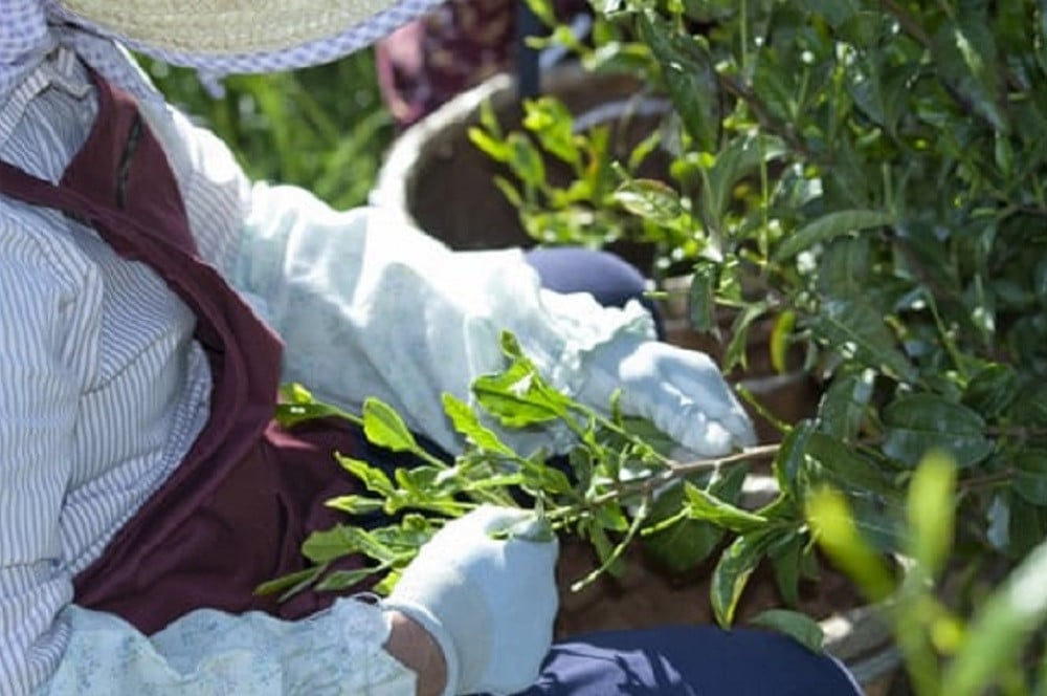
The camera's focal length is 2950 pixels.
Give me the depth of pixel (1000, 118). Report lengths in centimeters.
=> about 184.0 cm
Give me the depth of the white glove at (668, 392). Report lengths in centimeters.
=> about 191.2 cm
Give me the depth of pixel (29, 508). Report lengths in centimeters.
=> about 163.2 cm
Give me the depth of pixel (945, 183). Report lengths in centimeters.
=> about 196.9 cm
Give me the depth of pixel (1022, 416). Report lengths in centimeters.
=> about 188.2 cm
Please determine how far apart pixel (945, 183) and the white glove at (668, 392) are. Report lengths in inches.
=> about 9.5 in
